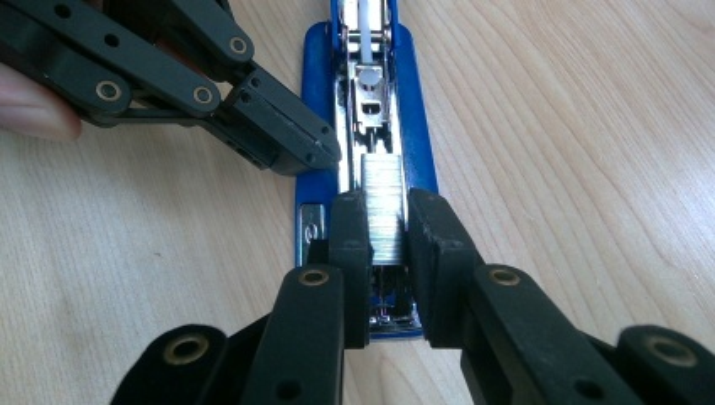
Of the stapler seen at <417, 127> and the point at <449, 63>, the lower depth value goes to the stapler seen at <417, 127>.
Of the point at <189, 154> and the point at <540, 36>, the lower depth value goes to the point at <189, 154>.
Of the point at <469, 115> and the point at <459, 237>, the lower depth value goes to the point at <459, 237>.
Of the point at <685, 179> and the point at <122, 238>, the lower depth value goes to the point at <122, 238>.
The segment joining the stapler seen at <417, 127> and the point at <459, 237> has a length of three inches.
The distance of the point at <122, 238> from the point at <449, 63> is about six inches.
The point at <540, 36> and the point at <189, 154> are seven inches apart.
